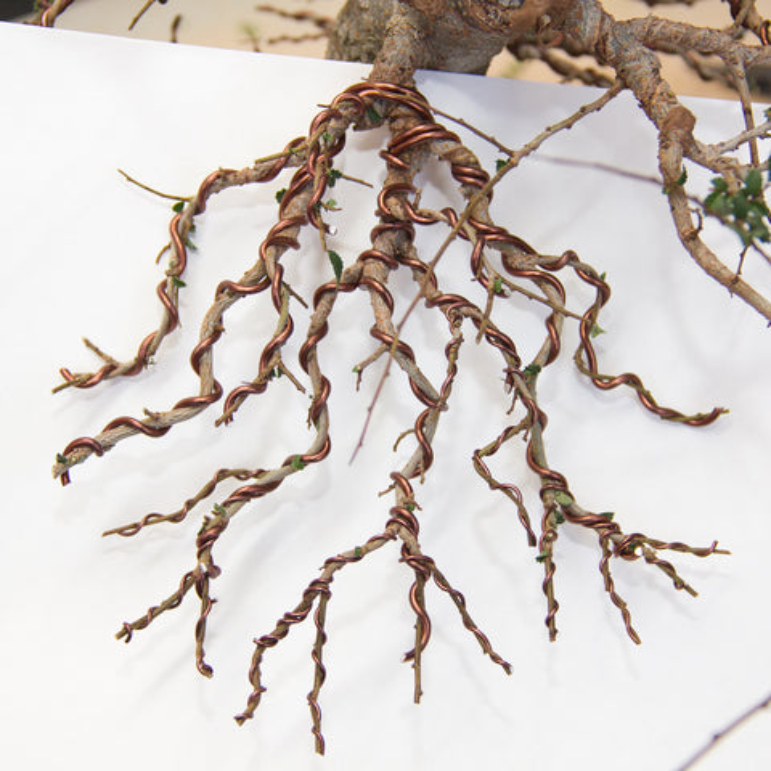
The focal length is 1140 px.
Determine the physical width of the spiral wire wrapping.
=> 0.248 metres
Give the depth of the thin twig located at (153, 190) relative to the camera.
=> 0.445 metres
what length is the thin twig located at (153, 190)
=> 0.029 metres
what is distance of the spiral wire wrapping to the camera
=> 0.409 metres
